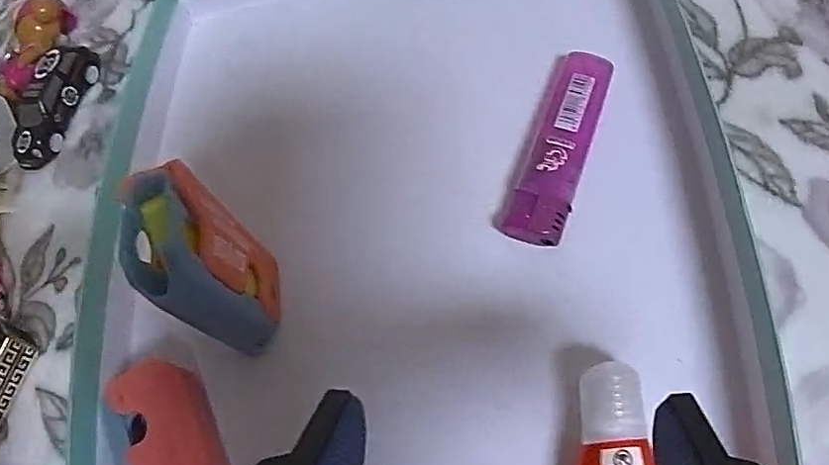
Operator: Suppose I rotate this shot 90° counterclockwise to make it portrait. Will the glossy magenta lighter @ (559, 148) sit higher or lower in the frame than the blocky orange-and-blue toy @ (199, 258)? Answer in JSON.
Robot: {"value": "higher"}
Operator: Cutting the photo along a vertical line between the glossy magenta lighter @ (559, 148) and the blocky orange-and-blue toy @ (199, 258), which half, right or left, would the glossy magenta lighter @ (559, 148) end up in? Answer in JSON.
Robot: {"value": "right"}
